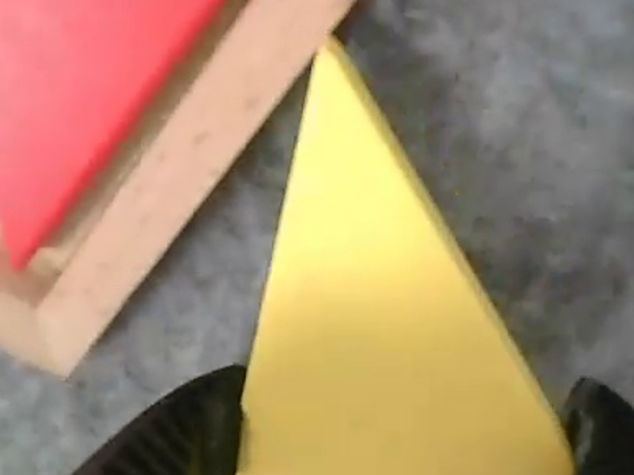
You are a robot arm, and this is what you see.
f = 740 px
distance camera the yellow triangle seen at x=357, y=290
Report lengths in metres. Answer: 0.104 metres
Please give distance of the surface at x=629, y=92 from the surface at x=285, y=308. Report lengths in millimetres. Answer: 57 millimetres
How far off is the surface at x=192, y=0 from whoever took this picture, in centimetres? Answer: 9.4 centimetres
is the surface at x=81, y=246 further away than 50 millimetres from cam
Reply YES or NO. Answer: YES
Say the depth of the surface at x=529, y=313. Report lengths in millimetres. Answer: 118 millimetres
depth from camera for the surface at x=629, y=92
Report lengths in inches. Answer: 4.1 inches
